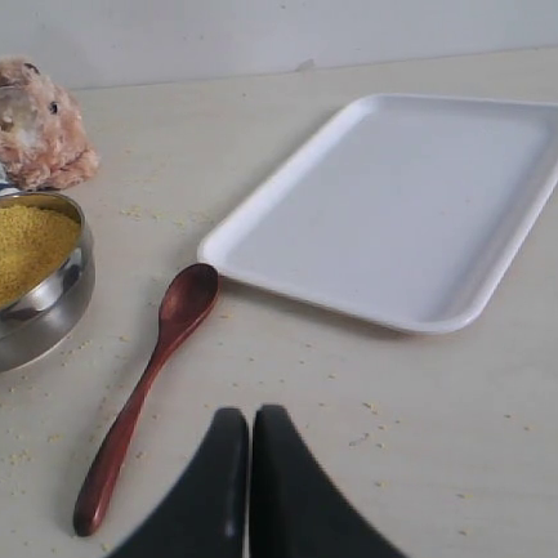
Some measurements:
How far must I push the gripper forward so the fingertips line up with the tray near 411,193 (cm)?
34.5 centimeters
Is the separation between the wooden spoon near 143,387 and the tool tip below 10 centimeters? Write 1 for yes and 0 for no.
0
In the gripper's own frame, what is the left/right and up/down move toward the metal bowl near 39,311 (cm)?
11.8 centimeters left; 6.9 centimeters down
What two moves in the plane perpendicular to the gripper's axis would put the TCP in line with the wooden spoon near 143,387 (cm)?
5.8 centimeters left; 10.5 centimeters down
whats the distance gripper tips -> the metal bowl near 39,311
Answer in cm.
26.8 centimeters
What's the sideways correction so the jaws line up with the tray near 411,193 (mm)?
117 millimeters right
